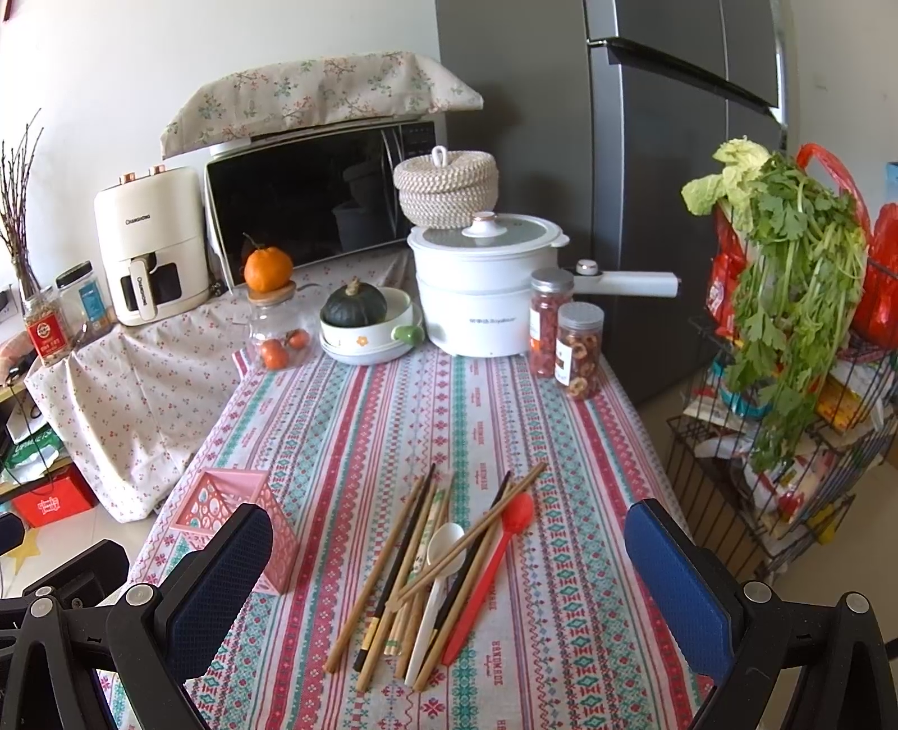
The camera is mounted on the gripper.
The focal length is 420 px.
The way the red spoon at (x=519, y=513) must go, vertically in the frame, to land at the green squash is up.
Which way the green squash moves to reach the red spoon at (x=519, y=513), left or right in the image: right.
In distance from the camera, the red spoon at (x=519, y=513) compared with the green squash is closer.
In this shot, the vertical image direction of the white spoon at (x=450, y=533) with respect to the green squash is down.
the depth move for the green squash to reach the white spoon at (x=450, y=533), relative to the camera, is closer
